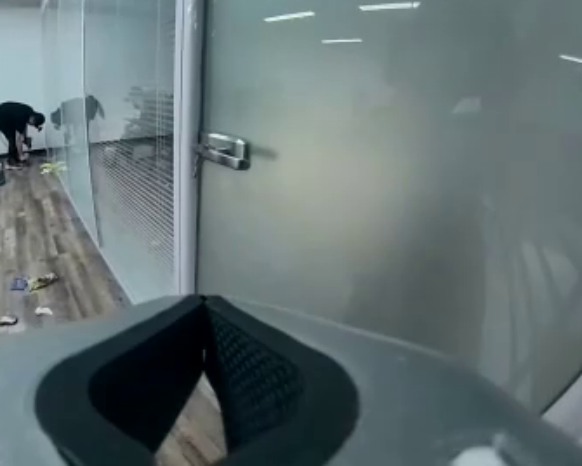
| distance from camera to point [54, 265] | 53in |
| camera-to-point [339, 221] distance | 19in |
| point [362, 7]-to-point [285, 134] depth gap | 7in |
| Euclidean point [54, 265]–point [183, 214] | 56in |
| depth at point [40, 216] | 67in |
